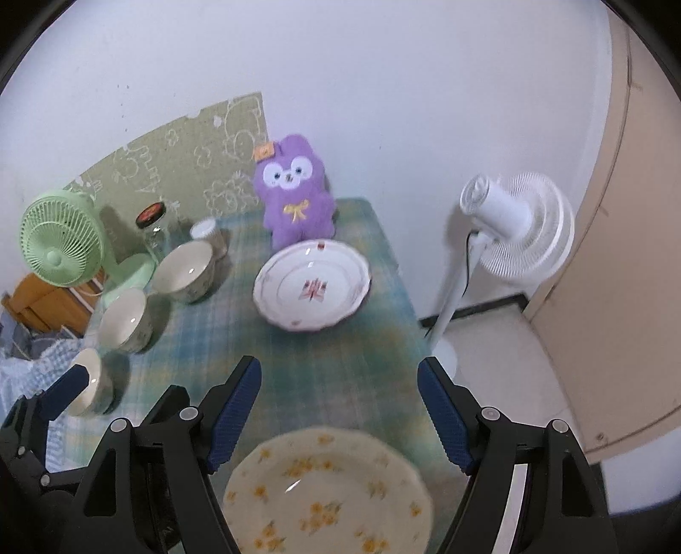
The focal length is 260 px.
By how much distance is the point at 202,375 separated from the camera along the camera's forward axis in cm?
33.1

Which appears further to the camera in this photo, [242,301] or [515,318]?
[515,318]

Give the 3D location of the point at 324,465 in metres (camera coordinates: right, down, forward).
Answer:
(-0.014, 0.177, 0.226)

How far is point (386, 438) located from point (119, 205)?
73.1 centimetres

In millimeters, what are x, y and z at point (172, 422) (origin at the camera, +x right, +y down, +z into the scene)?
(-55, 43, 66)

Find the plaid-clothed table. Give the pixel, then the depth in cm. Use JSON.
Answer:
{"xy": [341, 350], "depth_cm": 34.3}

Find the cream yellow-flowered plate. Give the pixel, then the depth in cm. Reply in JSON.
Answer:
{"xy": [328, 494], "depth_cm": 21.1}

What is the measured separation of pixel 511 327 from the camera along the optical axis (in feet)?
3.58

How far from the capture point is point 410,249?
2.472 feet

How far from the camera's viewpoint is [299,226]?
44.8cm

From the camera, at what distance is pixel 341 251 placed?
0.42m

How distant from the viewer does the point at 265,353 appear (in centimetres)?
35.0

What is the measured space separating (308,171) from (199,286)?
273 mm

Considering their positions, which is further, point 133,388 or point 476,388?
point 476,388

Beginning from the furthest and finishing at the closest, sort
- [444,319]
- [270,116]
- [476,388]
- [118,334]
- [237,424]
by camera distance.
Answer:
[476,388], [444,319], [270,116], [118,334], [237,424]

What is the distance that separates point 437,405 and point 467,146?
0.64 metres

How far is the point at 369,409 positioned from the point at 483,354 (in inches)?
38.72

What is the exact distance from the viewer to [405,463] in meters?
0.21

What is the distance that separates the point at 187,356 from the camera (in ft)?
1.16
